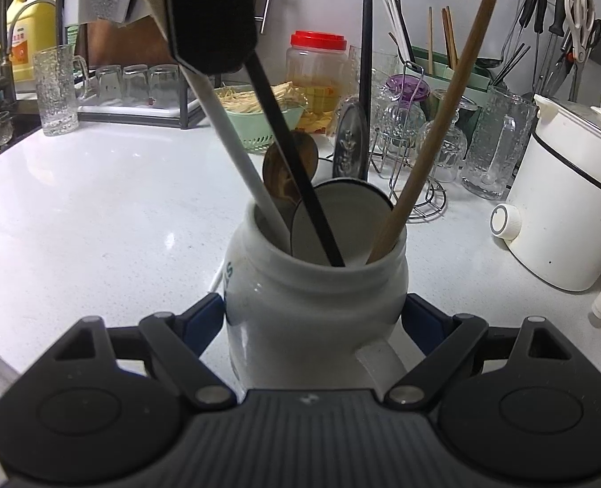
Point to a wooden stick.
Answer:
[439, 115]

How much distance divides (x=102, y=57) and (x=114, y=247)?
0.50 meters

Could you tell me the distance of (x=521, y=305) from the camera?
272mm

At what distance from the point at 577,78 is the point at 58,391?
26.22 inches

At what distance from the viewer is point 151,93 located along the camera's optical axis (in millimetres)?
501

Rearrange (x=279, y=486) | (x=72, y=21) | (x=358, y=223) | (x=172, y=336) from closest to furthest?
(x=279, y=486)
(x=172, y=336)
(x=358, y=223)
(x=72, y=21)

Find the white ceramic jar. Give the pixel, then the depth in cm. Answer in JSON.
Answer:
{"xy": [315, 296], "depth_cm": 10.5}

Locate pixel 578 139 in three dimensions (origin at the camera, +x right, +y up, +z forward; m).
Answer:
(0.264, 0.094, 0.218)

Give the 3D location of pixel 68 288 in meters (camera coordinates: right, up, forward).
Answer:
(-0.198, -0.042, 0.229)

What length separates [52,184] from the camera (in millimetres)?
338

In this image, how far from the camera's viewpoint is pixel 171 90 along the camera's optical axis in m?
0.50

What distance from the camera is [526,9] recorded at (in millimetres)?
338

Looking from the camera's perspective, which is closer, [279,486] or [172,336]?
[279,486]

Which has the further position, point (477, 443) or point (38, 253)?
point (38, 253)

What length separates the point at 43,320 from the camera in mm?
200

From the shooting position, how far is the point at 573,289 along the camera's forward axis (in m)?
0.28

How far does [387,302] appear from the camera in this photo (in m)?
0.11

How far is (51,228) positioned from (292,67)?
0.42 m

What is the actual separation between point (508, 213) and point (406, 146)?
162mm
